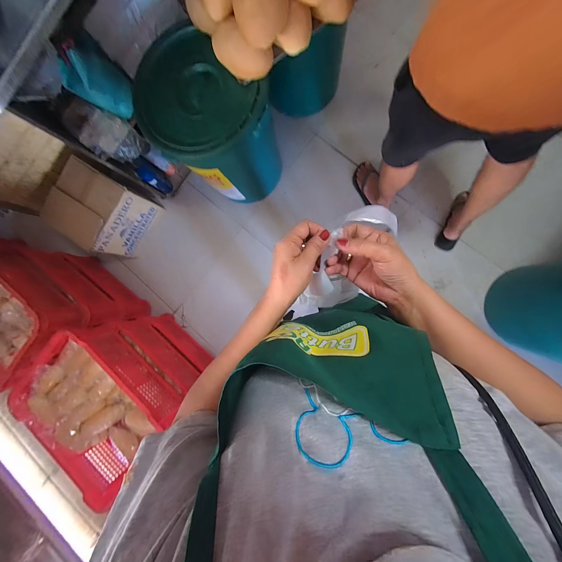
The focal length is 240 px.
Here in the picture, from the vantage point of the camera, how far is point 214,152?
0.771 m

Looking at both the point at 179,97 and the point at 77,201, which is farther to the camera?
the point at 77,201

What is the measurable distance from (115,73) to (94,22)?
0.504ft

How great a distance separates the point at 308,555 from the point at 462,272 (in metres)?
1.233

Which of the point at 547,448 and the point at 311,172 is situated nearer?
the point at 547,448

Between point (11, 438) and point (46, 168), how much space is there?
124.7cm

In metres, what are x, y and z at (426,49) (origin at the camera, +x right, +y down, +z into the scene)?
(0.237, -0.378, 0.390)

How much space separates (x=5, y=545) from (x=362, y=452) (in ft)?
4.219

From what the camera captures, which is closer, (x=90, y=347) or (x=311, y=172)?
(x=90, y=347)

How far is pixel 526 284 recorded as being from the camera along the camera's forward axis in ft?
2.829

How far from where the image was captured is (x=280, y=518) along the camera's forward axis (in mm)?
145

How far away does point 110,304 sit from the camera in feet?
3.553

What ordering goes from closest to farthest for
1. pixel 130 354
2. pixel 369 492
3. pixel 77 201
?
pixel 369 492 < pixel 130 354 < pixel 77 201

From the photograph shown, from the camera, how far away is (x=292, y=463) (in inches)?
6.57

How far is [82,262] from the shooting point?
1.270m

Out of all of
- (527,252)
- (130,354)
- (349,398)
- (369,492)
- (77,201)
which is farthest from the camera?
(77,201)

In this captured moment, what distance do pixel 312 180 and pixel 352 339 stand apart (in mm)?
1137

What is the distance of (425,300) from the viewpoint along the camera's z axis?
0.280 meters

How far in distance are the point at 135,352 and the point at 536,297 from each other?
4.868 ft

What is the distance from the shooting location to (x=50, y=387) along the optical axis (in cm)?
83.4

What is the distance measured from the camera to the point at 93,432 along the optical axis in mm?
831

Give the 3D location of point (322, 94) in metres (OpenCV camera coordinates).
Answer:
(0.203, -0.905, 1.158)

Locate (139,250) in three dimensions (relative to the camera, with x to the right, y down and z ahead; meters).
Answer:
(-0.774, -0.169, 1.305)
